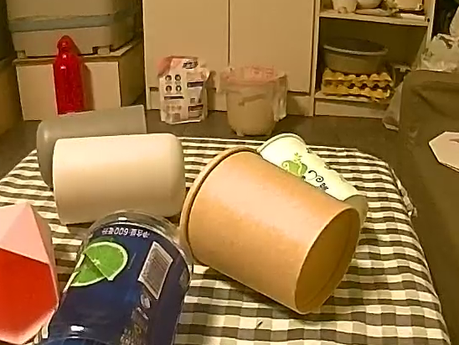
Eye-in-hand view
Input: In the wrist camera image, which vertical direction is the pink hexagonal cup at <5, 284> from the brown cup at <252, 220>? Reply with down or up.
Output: Down
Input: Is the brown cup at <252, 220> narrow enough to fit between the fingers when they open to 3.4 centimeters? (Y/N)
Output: N
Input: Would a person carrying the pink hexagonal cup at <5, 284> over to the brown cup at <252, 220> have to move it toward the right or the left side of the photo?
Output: Right
